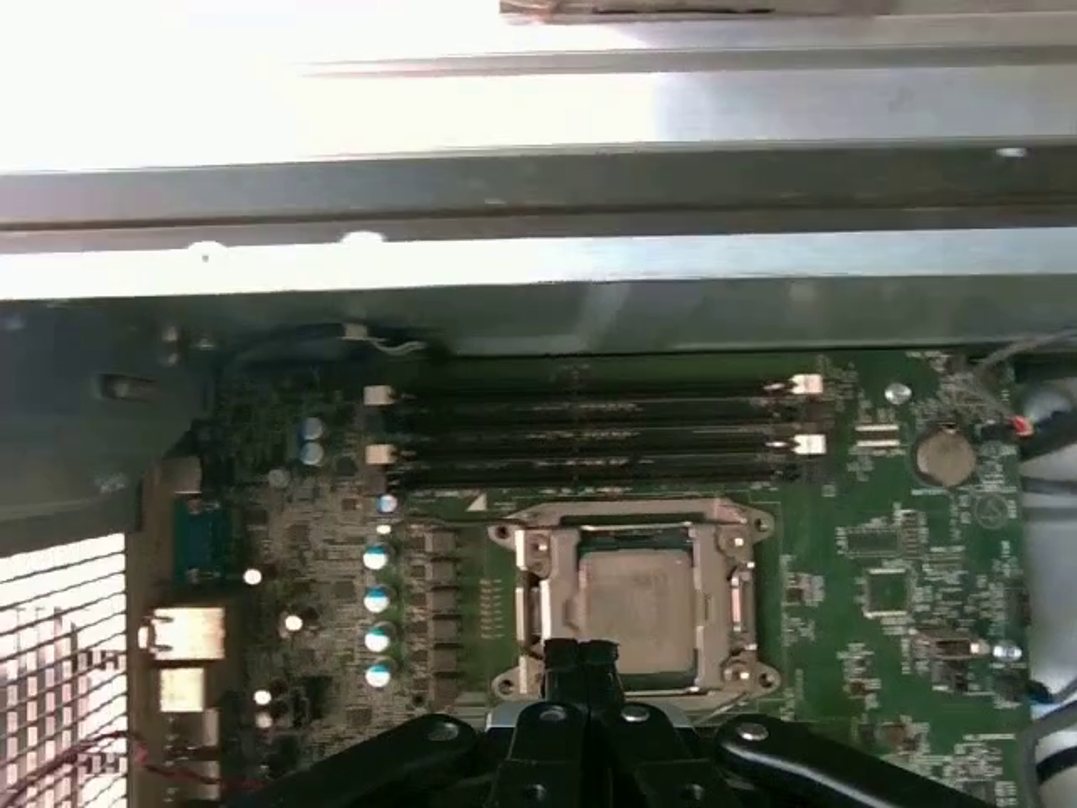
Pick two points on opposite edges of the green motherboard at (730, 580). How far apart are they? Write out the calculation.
Real size ≈ 27.8 cm
Opposite edges: (258, 587), (1022, 577)
Apparent size = √((1022 - 258)² + (587 - 577)²) = 764 px
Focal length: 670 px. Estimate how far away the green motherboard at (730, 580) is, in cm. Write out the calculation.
Depth = focal length · real size / apparent size = 670 · 27.8 / 764 = 24.4 cm
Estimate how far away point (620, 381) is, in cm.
24.3
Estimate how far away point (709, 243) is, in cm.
9.6
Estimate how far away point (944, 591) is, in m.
0.241
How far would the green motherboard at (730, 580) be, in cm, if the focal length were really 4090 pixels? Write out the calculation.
Depth = focal length · real size / apparent size = 4090 · 27.8 / 764 = 148.8 cm
